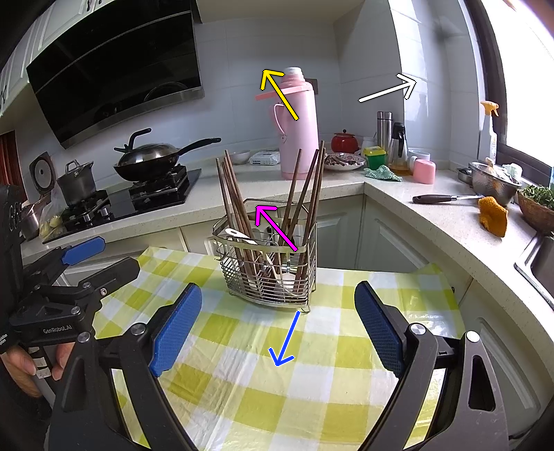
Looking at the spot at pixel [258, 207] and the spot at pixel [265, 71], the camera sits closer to the spot at pixel [258, 207].
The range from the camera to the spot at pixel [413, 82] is 21.9 inches.
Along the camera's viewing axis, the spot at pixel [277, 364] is 10.6 inches out.
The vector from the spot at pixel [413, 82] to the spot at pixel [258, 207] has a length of 30.2 inches.
